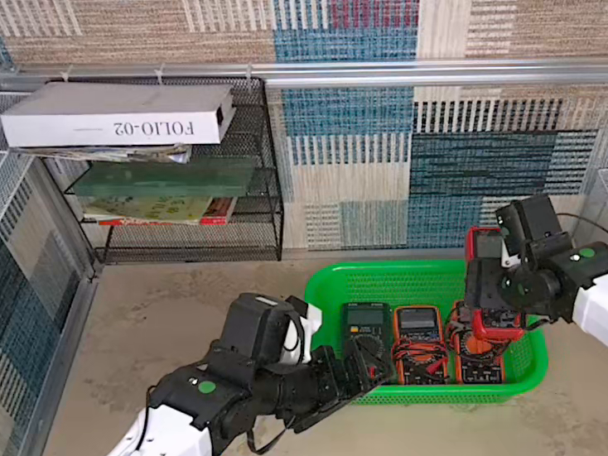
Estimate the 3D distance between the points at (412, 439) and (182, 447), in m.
0.519
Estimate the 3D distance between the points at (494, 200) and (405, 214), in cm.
17.0
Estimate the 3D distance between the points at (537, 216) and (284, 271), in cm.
61.7
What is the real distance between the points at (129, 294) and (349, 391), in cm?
65.0
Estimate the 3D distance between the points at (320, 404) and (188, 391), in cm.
17.0
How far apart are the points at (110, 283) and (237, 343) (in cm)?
70.0
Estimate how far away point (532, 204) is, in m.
0.702
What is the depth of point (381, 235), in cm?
125.1
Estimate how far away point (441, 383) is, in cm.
100.1
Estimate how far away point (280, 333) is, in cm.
63.5
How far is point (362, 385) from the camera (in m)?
0.682
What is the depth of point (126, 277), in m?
1.222
